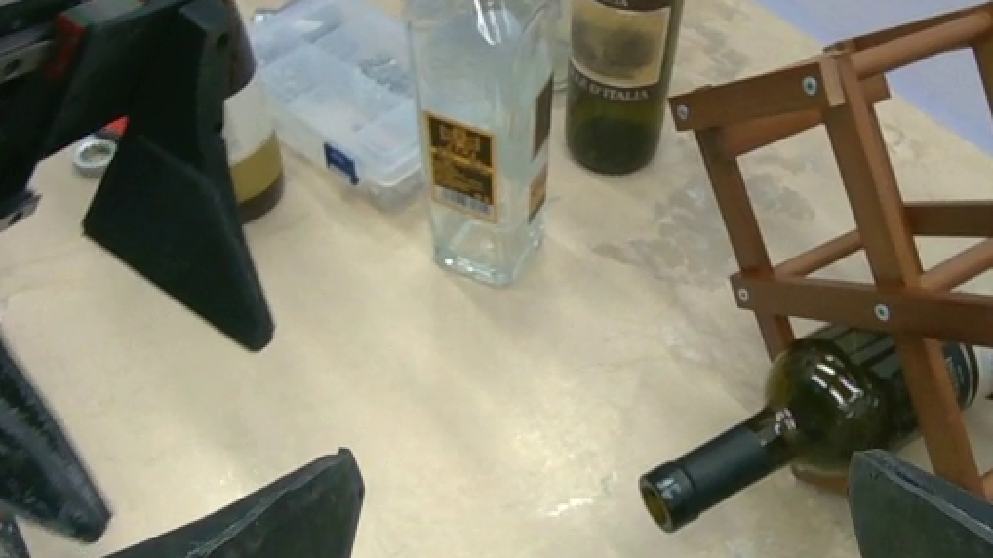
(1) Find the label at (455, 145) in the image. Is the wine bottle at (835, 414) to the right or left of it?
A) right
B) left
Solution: A)
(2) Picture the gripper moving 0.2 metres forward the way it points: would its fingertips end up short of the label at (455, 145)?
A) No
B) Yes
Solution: B)
